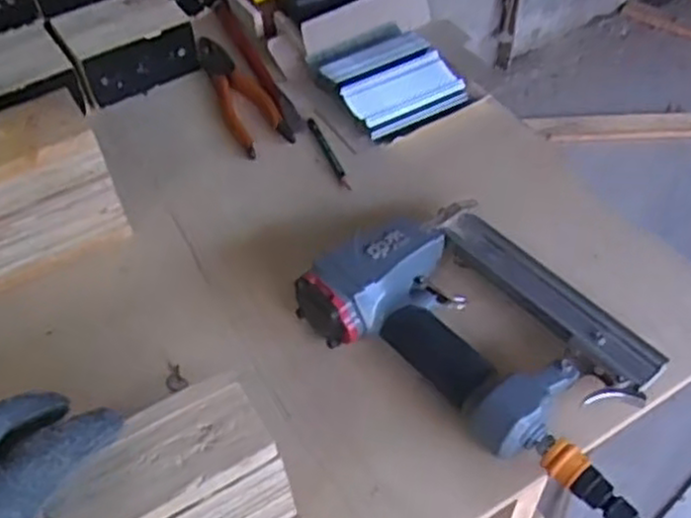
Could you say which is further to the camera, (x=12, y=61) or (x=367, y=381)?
(x=12, y=61)

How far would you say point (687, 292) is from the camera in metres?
0.59

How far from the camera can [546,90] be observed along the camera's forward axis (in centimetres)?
163.6

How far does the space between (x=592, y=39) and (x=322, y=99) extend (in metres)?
1.24

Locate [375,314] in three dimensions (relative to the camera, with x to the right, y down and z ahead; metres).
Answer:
(0.021, 0.040, 0.531)

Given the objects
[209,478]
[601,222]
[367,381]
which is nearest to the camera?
[209,478]

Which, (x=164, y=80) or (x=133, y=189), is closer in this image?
(x=133, y=189)

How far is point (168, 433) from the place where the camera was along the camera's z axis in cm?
41.1

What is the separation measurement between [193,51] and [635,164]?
1016 millimetres

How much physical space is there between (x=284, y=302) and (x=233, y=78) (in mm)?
281

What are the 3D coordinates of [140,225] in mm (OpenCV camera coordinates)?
(-176, -29, 650)

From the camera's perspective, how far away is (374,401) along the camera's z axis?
0.54 metres

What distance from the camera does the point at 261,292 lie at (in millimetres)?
604

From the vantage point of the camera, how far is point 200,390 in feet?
1.38

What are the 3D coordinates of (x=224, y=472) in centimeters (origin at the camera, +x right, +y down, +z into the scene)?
(-6.3, 11.2, 39.6)

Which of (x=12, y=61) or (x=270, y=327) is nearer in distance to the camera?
(x=270, y=327)

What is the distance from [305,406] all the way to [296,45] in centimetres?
41.0

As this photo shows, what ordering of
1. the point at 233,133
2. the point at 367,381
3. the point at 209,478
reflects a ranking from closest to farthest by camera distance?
1. the point at 209,478
2. the point at 367,381
3. the point at 233,133

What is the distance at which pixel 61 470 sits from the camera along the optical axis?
0.35 metres

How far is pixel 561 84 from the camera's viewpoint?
64.82 inches

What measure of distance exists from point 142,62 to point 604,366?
0.52 m

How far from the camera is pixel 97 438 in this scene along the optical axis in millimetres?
374

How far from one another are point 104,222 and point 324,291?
212mm
